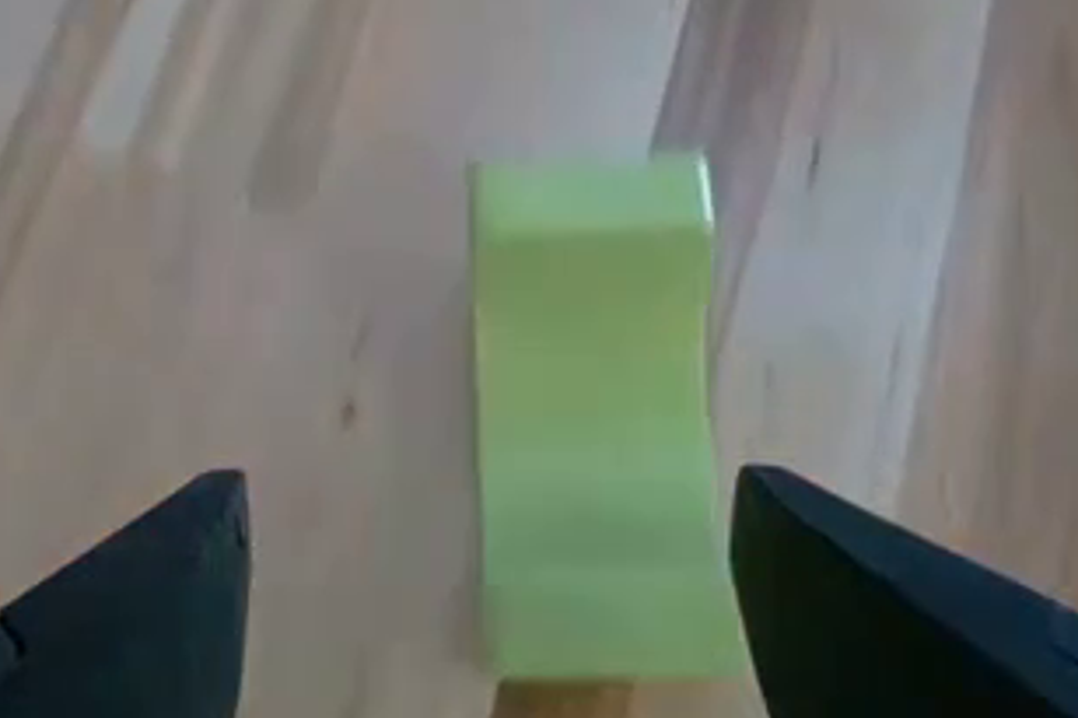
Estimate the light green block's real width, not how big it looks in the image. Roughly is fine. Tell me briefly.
3 cm, roughly.
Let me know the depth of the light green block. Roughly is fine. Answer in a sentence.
The light green block sits about 14 cm away.
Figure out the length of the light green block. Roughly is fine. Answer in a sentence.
I make the light green block about 6 cm.
